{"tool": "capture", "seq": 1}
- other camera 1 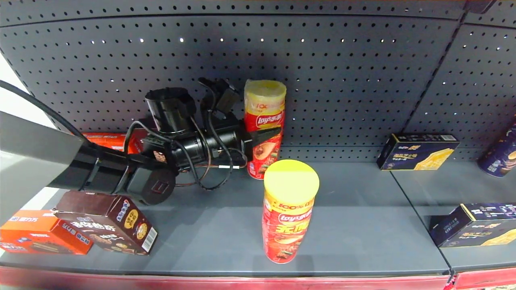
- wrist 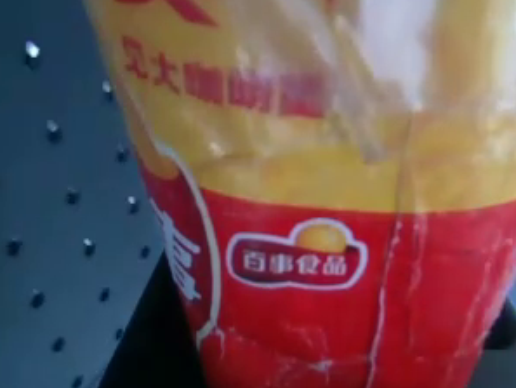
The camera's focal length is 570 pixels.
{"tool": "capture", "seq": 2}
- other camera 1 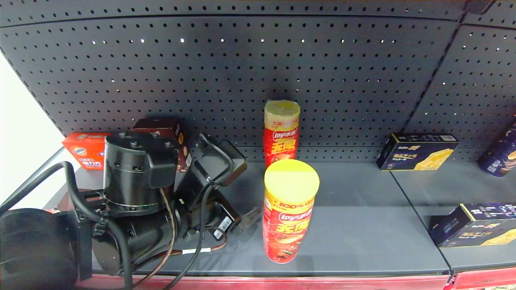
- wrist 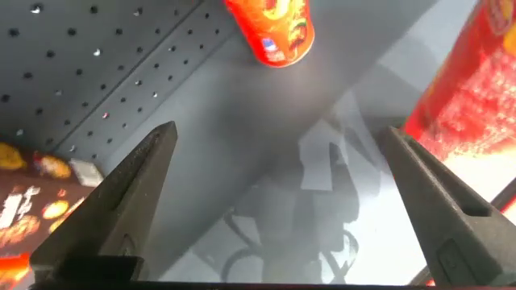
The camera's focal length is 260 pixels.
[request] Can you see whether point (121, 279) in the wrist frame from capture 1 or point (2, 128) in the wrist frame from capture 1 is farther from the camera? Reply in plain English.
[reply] Point (121, 279) in the wrist frame from capture 1 is further.
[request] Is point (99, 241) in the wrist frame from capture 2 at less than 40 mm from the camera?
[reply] Nope.
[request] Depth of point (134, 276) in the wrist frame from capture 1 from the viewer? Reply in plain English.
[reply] 236 mm from the camera.
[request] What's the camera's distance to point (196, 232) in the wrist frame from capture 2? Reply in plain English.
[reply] Somewhere near 218 mm.
